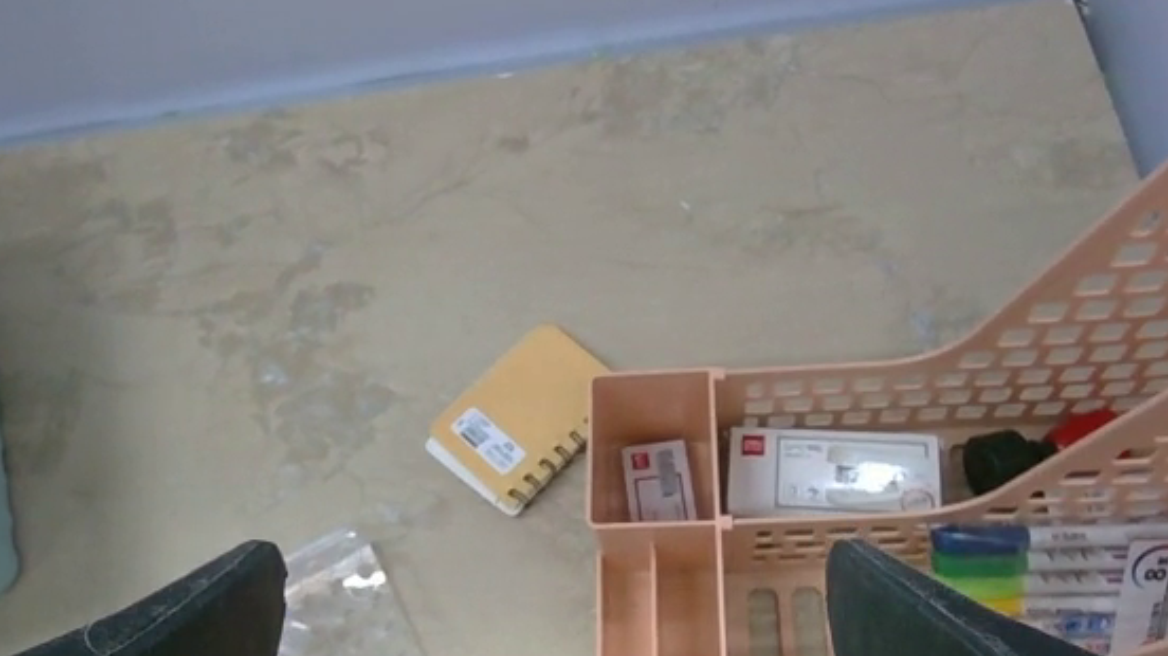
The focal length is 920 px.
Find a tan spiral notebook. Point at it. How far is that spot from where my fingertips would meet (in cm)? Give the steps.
Where the fingertips would meet: at (552, 560), depth ~ 15.0 cm
Tan spiral notebook: at (511, 430), depth ~ 55.6 cm
Forward = object depth - fingertip depth = 55.6 - 15.0 = 40.6 cm
Right of the fingertips ~ -3.0 cm
Down from the fingertips ~ -3.7 cm
Distance = sqrt(forward**2 + right**2 + down**2) = sqrt(40.6**2 + (-3.0)**2 + (-3.7)**2) = 40.9 cm
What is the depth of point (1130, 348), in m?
0.428
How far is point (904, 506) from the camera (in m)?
0.473
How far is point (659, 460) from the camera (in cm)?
52.8
